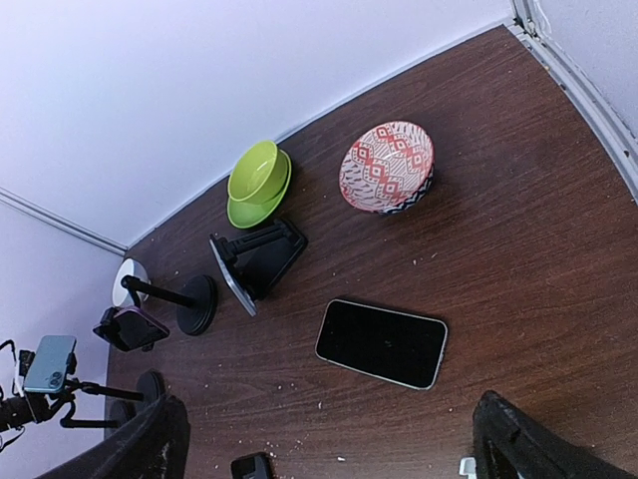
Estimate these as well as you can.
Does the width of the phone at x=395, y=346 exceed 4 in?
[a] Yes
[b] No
b
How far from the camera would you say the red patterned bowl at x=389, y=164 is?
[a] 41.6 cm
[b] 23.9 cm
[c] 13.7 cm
a
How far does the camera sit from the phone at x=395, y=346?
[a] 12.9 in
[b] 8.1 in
a
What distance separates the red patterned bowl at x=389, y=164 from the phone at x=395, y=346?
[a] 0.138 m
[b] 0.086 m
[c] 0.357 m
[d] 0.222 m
d
